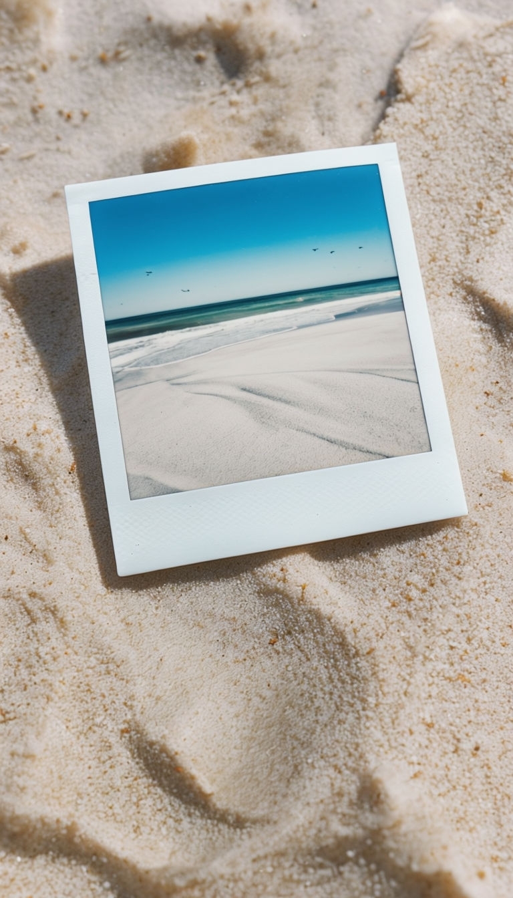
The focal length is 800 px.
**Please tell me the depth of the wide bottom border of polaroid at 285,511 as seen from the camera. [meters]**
0.201 m

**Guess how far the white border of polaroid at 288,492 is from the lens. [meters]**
0.202 m

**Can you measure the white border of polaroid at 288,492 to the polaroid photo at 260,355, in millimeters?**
36 mm

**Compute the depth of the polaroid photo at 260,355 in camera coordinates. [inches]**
8.0 in

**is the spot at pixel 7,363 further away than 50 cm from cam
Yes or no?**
no

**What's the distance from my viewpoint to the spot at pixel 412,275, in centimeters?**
20.9 cm

